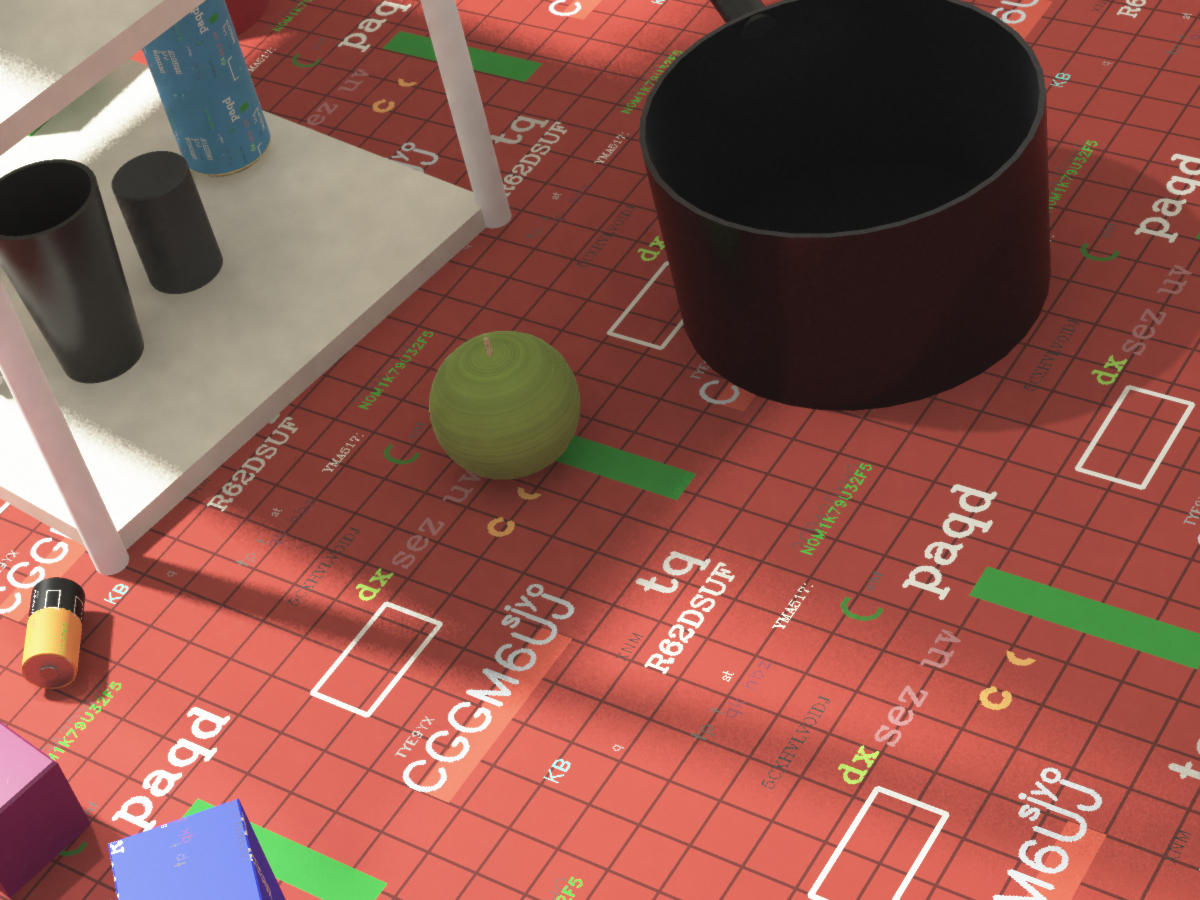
Held next to each other, which is bigger, the battery located at 53,633 or the cylinder located at 167,222?
A. the cylinder
B. the battery
A. the cylinder
Jaw opening for the cylinder located at 167,222?
A. 0.07 metres
B. 0.02 metres
C. 0.04 metres
D. 0.03 metres
C. 0.04 metres
How much distance separates the camera from the battery located at 53,633?
A. 1.14 metres
B. 0.45 metres
C. 0.72 metres
D. 1.80 metres
A. 1.14 metres
Could you estimate how far the pot located at 852,160 is from the camera?
A. 0.76 metres
B. 1.31 metres
B. 1.31 metres
Would a ruler show the battery located at 53,633 as wider than 0.06 metres?
A. Yes
B. No
B. No
